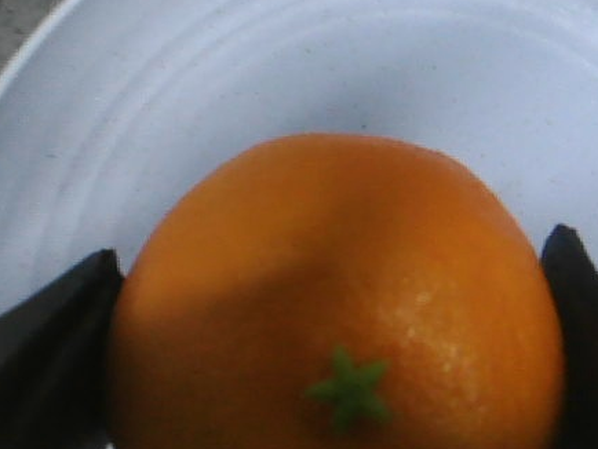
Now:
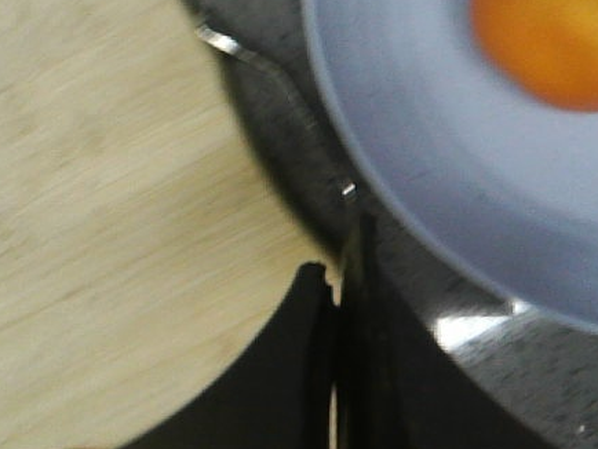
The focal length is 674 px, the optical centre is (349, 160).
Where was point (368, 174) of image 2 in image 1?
out of view
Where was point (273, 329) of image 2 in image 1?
on the gripper
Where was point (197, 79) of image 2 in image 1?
out of view
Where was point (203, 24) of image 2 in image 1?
out of view
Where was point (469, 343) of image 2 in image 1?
out of view
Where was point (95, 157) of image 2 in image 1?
out of view
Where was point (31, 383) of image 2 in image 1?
out of view
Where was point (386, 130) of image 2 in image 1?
out of view
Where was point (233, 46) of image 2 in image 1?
out of view
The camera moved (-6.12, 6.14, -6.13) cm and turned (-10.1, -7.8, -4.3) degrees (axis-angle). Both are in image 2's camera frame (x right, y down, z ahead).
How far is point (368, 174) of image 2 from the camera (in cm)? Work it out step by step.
In image 1: out of view, so can't triangulate
Depth ≈ 21.5 cm
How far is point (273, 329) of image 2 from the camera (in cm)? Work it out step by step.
In image 1: it moves with the camera, so can't triangulate
Depth ≈ 9.6 cm
